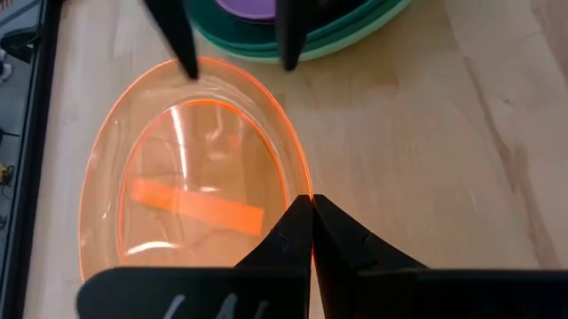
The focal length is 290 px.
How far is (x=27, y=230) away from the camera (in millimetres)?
345

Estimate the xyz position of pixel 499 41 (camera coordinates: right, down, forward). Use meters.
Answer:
(0.146, -0.084, 0.195)

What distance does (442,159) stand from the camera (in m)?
0.19

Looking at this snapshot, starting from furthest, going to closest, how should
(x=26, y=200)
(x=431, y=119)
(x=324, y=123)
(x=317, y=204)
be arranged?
(x=26, y=200), (x=324, y=123), (x=431, y=119), (x=317, y=204)

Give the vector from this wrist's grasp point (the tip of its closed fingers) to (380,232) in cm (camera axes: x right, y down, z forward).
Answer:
(5.5, 3.0, 9.0)

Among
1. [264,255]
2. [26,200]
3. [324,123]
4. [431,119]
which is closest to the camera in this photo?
[264,255]

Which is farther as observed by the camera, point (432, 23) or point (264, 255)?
point (432, 23)

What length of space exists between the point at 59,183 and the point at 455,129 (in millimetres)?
432

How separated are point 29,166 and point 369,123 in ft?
1.38

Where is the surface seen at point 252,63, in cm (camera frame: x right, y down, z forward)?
(-3.2, -9.5, 27.4)

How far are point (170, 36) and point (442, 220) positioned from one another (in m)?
0.19

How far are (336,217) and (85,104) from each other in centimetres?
40.4

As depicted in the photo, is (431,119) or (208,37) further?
(208,37)

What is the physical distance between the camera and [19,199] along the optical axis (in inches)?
13.62

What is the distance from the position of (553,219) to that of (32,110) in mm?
550

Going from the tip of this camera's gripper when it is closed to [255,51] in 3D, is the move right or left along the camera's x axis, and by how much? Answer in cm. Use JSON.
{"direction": "left", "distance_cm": 3.4}

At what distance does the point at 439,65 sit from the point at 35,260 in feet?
1.54

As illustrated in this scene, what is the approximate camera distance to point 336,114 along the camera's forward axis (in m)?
0.23

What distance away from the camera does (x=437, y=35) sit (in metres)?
0.21

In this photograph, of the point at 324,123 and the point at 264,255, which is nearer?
the point at 264,255

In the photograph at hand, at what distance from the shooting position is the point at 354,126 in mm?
223

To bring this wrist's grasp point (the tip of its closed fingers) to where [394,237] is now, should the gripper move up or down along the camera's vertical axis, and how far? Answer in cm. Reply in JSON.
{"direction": "down", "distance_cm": 3.3}

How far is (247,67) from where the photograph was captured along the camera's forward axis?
276 millimetres

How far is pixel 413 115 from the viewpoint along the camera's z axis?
0.680ft

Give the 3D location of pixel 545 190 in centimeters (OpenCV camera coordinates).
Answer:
(15.4, 1.7, 16.9)

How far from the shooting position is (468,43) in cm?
20.3

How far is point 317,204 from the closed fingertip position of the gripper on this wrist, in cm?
1.5
